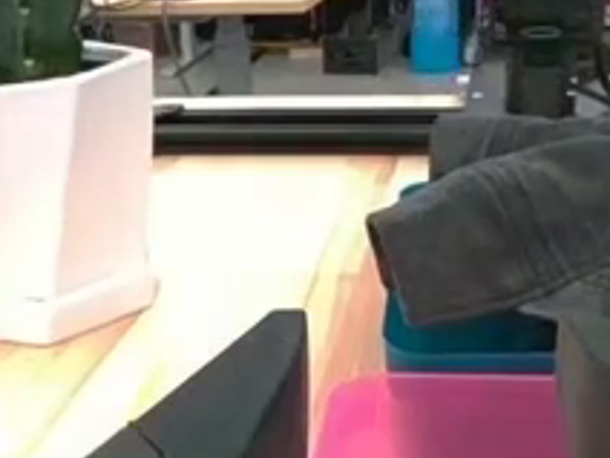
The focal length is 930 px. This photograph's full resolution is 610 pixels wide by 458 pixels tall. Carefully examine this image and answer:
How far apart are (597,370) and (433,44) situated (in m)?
3.15

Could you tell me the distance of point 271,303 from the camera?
544 millimetres

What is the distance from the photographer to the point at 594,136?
37.4 cm

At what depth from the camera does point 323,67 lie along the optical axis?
278.8 centimetres

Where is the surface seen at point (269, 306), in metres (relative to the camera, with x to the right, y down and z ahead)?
(-0.020, 0.044, 0.540)

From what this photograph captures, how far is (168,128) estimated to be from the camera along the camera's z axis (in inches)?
32.77

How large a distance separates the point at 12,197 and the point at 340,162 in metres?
0.34

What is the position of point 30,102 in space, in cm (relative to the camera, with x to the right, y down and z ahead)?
(-13.6, -6.3, 46.9)

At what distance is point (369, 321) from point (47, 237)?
179mm

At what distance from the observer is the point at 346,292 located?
1.815 feet

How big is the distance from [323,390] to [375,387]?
12.4 cm

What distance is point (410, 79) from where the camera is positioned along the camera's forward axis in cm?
295.2

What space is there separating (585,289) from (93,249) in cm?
27.7

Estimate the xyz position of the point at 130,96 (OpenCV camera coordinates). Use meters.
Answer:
(-0.094, -0.072, 0.511)

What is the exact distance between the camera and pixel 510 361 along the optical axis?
0.34m

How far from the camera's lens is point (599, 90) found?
0.77 meters

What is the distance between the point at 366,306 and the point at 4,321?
0.20m

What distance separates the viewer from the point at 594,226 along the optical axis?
362 millimetres
